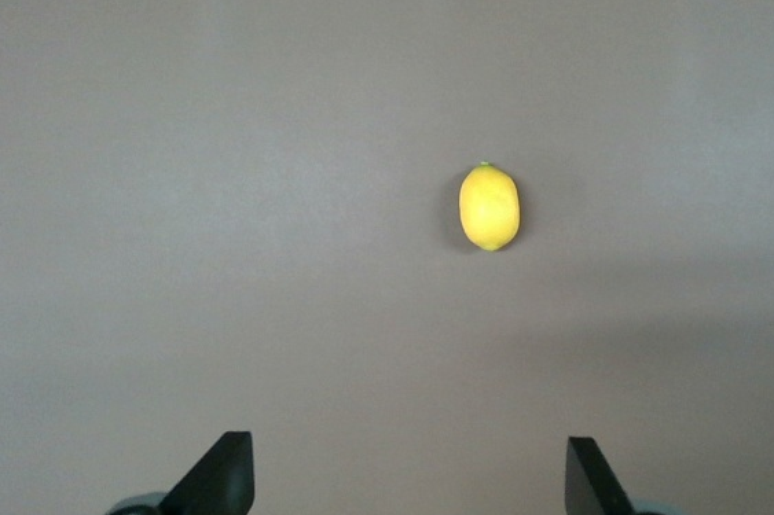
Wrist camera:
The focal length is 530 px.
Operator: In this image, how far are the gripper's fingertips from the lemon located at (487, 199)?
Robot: About 0.376 m from the lemon located at (487, 199).
